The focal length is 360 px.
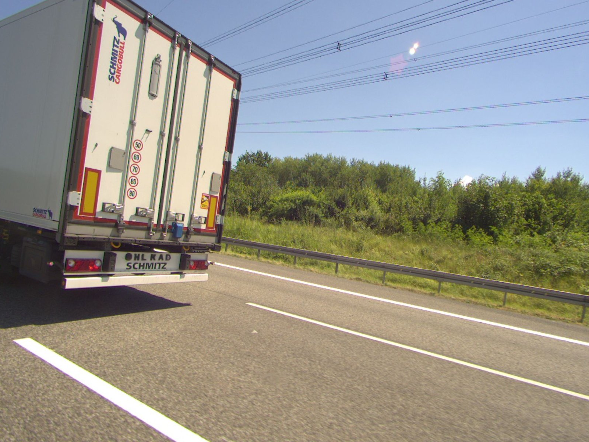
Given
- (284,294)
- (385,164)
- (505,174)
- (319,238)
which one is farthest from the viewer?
(385,164)

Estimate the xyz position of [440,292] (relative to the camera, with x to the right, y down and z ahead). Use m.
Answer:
(5.00, 2.37, 12.24)

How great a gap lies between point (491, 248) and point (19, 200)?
1716 centimetres

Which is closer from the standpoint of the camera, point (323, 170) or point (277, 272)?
point (277, 272)

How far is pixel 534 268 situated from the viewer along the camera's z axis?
46.6 feet

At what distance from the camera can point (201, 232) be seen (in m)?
4.82

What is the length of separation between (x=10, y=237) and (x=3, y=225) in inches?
8.1

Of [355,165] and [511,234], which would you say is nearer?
[511,234]

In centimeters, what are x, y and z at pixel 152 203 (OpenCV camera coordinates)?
(-171, -21, 445)

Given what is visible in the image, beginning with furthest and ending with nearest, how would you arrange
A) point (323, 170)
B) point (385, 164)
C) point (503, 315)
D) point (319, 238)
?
point (323, 170), point (385, 164), point (319, 238), point (503, 315)

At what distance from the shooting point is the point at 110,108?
13.0 ft

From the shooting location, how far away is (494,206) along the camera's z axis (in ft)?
70.1

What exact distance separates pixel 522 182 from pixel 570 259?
31919 mm

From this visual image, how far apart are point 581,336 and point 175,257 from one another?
870 cm

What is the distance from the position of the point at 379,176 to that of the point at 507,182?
24.8 meters

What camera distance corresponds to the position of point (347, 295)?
941cm

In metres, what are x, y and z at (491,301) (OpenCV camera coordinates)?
(6.82, 2.67, 12.27)

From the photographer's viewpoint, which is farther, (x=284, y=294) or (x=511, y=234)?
(x=511, y=234)

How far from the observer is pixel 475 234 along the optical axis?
1925 centimetres

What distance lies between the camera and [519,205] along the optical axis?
24.6 m

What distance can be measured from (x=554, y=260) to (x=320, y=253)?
9.87 m

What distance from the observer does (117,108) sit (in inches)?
153

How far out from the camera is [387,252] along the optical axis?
1719 centimetres
